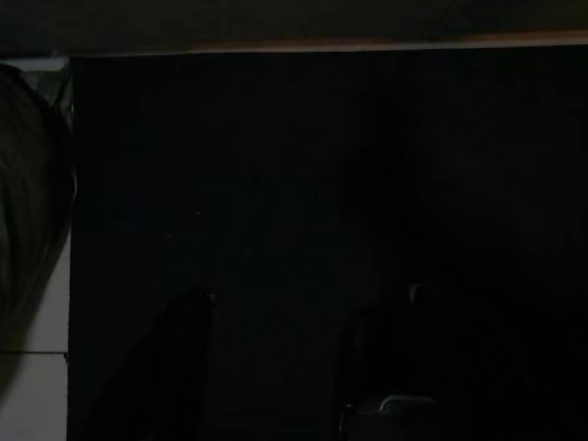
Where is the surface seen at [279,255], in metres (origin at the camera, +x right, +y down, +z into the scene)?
(-0.018, 0.044, 0.626)

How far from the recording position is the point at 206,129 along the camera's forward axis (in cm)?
62.5

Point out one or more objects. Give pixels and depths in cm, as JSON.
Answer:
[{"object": "dark floor mat", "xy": [379, 188], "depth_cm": 61.8}]

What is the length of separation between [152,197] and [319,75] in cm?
26.0

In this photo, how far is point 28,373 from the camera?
652 millimetres

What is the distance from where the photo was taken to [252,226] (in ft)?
2.055

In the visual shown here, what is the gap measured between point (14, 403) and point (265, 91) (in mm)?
525

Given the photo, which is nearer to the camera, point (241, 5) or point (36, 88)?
point (241, 5)

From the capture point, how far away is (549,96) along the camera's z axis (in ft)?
2.001

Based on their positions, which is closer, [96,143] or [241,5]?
[241,5]

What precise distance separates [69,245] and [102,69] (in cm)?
23.1

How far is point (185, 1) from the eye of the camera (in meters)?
0.462

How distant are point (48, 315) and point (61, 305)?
0.073 feet

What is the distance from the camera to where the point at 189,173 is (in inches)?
24.71

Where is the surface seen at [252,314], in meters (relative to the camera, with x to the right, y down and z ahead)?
(-0.052, 0.118, 0.628)

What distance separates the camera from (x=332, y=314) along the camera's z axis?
24.60 inches

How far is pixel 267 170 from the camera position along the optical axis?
0.624 m
